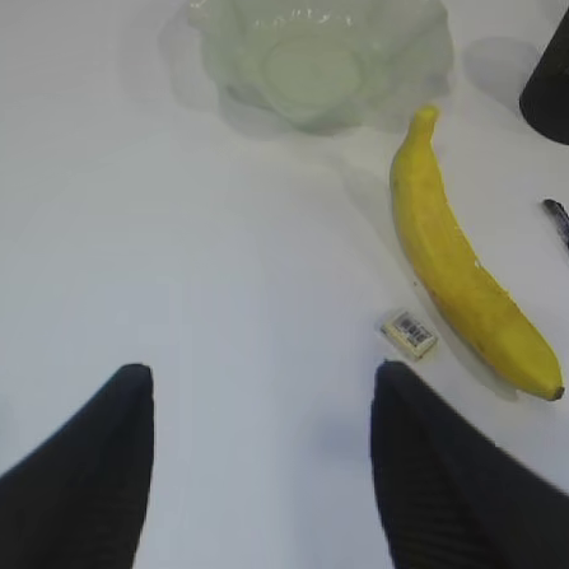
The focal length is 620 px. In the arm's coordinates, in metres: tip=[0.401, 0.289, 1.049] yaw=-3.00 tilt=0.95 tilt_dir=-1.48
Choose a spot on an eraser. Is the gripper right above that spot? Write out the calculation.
Eraser: at (411, 332)
Spot straight below the gripper: below the picture
Error right in the picture ≈ 0.122 m
Error up in the picture ≈ 0.143 m
Picture right, in the arm's axes = (cos(yaw), sin(yaw)) = (cos(-3.00), sin(-3.00)) = (-0.990, -0.141)
Picture up, in the arm's axes = (-sin(yaw), cos(yaw)) = (0.141, -0.990)
Move = error right × picture right + error up × picture up = 0.122 × (-0.990, -0.141) + 0.143 × (0.141, -0.990) = (-0.101, -0.159) m
Target = tip + move = (0.401, 0.289) + (-0.101, -0.159) = (0.300, 0.130) m
Distance to move = √((-0.101)² + (-0.159)²) = 0.188 m
Lined up (within 0.02 m)? 0.188 ≥ 0.02, so no
